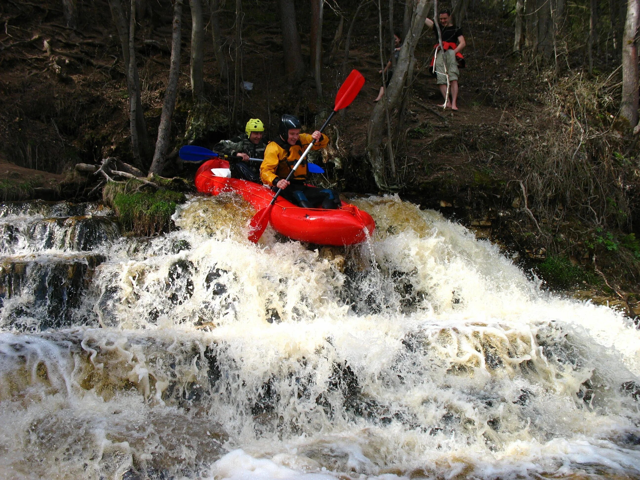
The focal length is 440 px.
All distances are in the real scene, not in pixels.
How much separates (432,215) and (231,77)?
4735 mm

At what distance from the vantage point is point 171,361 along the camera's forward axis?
3.10 meters

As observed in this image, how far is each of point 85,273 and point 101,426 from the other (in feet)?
6.75

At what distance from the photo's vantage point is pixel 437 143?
22.0 ft

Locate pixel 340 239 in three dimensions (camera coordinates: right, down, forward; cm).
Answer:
(21, 0, 450)

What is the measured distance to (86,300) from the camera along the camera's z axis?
4168 millimetres

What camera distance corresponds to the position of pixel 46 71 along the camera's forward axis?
7.70 m

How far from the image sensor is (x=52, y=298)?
4062 millimetres

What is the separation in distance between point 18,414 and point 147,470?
843 millimetres

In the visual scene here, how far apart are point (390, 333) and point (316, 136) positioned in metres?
2.36

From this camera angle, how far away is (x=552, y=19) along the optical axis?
8.05 meters

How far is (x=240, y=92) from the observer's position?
793 cm

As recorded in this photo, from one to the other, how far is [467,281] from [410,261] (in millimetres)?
650

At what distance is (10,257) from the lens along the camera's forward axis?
14.1ft

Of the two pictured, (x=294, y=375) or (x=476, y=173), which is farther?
(x=476, y=173)

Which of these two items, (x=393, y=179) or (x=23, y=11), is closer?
(x=393, y=179)

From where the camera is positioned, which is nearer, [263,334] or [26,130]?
[263,334]

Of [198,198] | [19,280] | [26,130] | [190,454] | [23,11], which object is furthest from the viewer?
[23,11]

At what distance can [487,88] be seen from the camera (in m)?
8.20

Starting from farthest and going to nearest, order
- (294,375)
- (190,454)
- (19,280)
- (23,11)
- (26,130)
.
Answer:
1. (23,11)
2. (26,130)
3. (19,280)
4. (294,375)
5. (190,454)

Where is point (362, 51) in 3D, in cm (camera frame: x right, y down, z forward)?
(94, -415, 964)

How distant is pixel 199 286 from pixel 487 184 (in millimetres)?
4001

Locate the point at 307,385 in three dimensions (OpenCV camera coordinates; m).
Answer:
(-0.09, 1.06, 3.19)
